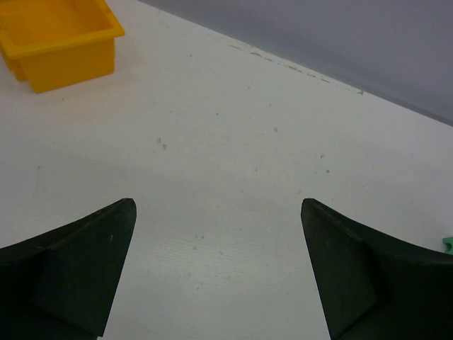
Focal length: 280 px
What is the projected distance from the fingertips to the yellow bin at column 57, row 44 along the approach direction? Answer in cm.
22.1
Which way should I jog the tool to line it up with the yellow bin, left or right?
left
